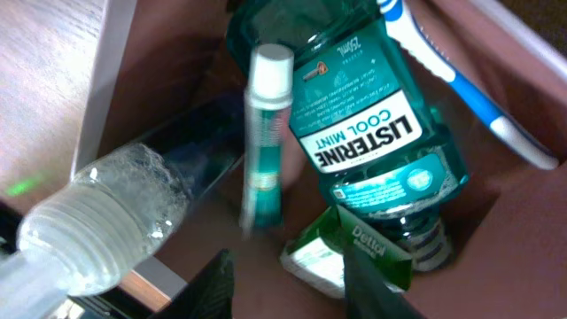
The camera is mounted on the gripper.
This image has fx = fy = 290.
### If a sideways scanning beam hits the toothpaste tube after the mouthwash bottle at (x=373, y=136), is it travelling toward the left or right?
Left.

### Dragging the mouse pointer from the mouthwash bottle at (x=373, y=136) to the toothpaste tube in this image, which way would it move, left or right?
Left.

